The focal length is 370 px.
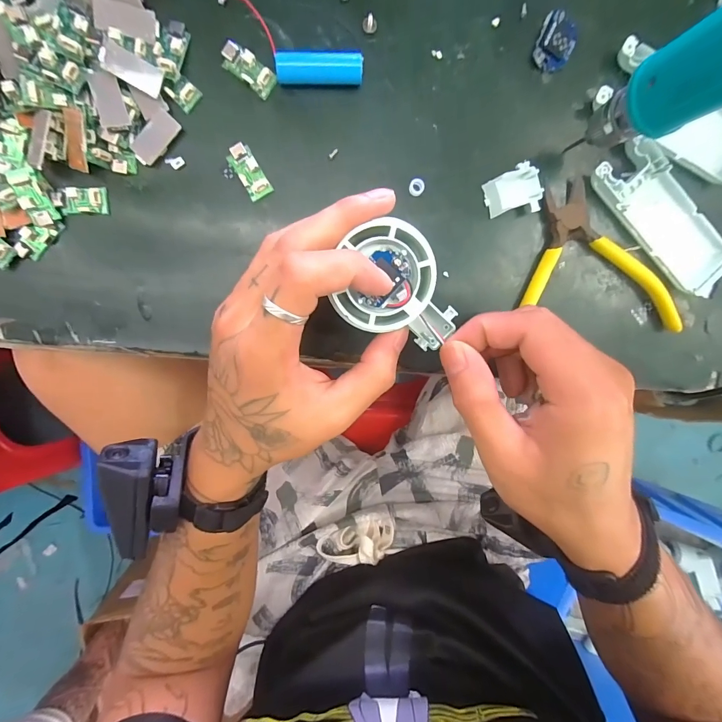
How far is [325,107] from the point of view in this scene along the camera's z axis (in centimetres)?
22.2

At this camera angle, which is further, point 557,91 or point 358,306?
point 557,91

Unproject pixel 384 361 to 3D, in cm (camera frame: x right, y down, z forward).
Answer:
(1.3, 0.0, 19.8)

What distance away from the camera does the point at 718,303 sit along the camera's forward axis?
0.810ft

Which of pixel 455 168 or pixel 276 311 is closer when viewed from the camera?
pixel 276 311

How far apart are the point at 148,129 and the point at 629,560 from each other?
1.189 ft

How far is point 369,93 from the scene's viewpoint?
0.221 m

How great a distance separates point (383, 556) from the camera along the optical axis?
14.97 inches

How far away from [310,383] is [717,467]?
150.3cm

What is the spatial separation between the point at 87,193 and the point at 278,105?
125 mm

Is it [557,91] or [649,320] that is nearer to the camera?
[557,91]

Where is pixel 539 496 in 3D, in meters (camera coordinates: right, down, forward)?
(0.089, 0.067, 0.182)

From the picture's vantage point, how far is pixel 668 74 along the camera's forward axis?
149 millimetres

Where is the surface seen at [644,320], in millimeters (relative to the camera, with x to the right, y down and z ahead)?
(192, -27, 247)

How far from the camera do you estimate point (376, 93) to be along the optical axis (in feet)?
0.726

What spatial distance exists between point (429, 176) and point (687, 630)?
32.7 centimetres

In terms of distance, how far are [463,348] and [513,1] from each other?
0.687ft

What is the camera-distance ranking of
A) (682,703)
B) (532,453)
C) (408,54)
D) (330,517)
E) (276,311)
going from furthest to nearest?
1. (330,517)
2. (682,703)
3. (408,54)
4. (532,453)
5. (276,311)

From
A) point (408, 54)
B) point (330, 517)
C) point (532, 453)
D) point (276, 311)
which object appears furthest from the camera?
point (330, 517)

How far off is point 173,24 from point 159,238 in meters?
0.118

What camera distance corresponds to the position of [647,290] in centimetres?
23.9

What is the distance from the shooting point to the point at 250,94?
0.712 ft

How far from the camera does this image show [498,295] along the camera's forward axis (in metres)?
0.241
